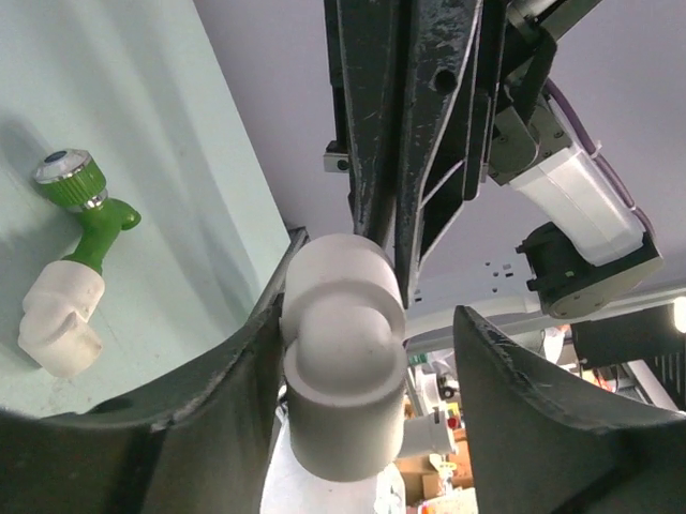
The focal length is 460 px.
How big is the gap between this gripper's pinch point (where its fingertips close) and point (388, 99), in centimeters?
7.8

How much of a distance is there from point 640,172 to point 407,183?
2.508 ft

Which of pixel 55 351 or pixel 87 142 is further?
pixel 87 142

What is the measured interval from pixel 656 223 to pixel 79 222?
865 millimetres

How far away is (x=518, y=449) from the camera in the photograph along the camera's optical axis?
7.6 centimetres

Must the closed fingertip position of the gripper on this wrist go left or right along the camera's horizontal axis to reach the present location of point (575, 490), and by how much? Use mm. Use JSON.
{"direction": "right", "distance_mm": 21}

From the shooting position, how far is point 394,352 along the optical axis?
4.62 inches

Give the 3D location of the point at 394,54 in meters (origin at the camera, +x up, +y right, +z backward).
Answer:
(0.074, 0.019, -0.167)

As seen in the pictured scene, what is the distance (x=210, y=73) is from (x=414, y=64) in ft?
1.856

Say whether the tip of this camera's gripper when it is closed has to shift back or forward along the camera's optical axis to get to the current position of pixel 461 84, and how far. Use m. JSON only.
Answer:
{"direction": "forward", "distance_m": 0.028}

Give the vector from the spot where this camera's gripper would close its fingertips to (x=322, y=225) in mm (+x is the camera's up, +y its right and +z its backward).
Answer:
(78, -47, -728)

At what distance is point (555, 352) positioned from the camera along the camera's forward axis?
41.52 inches

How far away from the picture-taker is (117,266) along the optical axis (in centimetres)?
39.4

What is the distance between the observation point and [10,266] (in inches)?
11.95

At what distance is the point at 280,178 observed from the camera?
2.762ft

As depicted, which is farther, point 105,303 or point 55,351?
point 105,303

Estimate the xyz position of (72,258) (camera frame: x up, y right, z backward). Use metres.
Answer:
(-0.001, -0.183, -0.327)

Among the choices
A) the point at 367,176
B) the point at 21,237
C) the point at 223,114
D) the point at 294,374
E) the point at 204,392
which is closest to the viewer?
the point at 204,392

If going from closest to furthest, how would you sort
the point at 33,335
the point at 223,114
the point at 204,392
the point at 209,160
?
the point at 204,392, the point at 33,335, the point at 209,160, the point at 223,114

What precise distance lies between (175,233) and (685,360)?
4.766 meters

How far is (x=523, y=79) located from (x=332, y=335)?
0.226 metres

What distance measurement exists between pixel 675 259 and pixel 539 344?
36.0 cm

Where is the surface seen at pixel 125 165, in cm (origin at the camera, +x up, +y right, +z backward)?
(8.4, -19.7, -43.5)

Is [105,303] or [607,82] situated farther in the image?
[607,82]

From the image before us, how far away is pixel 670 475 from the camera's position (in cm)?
4.2

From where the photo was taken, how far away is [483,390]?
0.099 metres

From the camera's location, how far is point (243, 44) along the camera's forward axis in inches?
29.37
